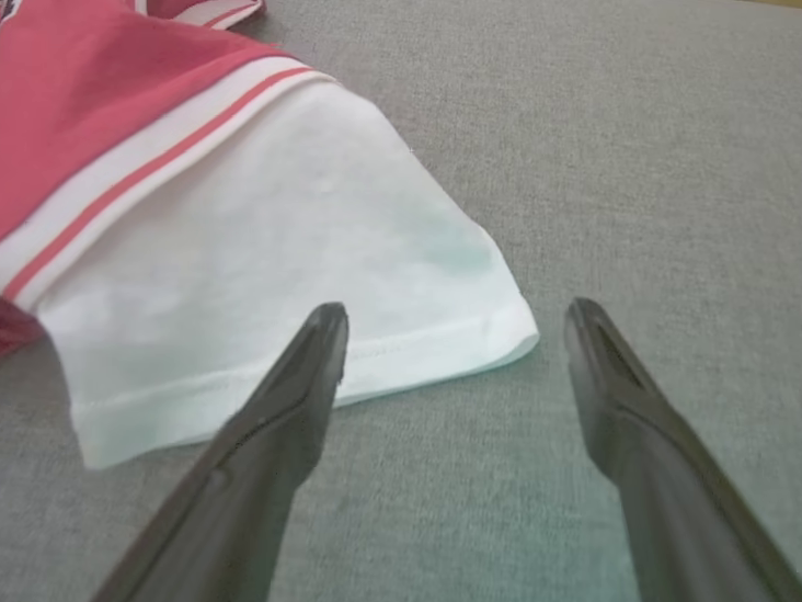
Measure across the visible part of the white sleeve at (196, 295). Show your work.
Actual span ≈ 11.8 cm
Endpoints: (55, 344), (456, 206)
Span in the image = √((456 - 55)² + (344 - 206)²) = 424 px
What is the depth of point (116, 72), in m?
0.156
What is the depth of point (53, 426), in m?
0.152
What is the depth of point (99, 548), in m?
0.138
